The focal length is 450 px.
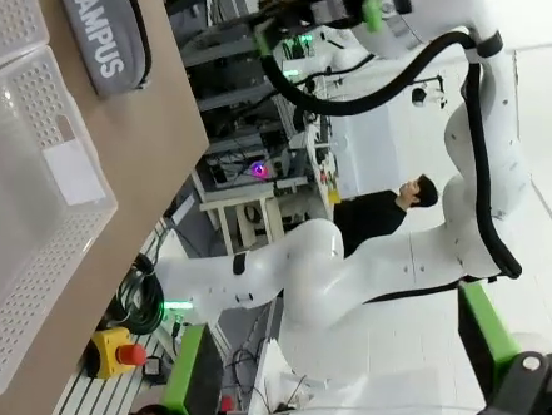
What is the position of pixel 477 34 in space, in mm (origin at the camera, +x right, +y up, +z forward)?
(249, 216, 500)

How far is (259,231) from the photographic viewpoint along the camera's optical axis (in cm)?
301.1

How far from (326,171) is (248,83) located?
2.226 ft

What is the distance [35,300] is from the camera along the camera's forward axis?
407 millimetres

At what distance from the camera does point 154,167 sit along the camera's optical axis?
2.564 ft

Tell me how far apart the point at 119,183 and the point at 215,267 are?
0.993ft

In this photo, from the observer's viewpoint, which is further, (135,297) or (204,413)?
(135,297)

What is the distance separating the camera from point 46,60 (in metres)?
0.438

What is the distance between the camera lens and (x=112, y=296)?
0.609 metres

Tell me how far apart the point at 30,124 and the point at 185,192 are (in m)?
2.196

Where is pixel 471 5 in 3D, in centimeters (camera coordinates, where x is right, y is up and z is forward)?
(23.3, 24.4, 47.7)

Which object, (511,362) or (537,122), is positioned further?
(537,122)

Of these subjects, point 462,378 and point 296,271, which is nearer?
point 296,271

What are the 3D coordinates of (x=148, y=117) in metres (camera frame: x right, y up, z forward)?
(-0.228, 0.156, 0.775)

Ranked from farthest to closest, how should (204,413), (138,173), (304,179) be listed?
1. (304,179)
2. (138,173)
3. (204,413)

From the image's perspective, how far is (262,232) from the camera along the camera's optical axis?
118.94 inches

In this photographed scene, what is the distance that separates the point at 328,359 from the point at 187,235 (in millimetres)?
1340

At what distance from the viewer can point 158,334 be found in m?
0.889

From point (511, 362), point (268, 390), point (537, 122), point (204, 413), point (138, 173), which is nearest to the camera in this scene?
point (511, 362)

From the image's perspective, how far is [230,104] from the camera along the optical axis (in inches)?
95.88

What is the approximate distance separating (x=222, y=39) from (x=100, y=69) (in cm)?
206.2

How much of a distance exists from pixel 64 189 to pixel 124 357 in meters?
0.312

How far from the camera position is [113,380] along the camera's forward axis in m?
0.752
